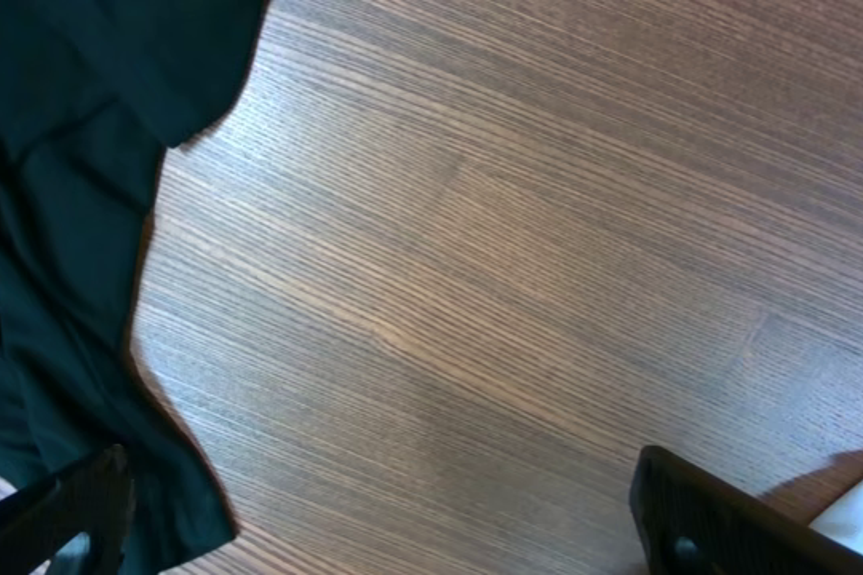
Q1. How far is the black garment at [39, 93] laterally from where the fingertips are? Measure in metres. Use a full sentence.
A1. The arm's lateral step to align the jaws with the black garment at [39, 93] is 0.160 metres left.

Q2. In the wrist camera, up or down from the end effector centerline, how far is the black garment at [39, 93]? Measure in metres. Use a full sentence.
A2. The up/down offset of the black garment at [39, 93] from the tool axis, in the gripper's own frame, is 0.049 metres up.

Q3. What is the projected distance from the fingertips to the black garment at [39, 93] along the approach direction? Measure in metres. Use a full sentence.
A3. The approach-axis offset between the TCP and the black garment at [39, 93] is 0.181 metres.

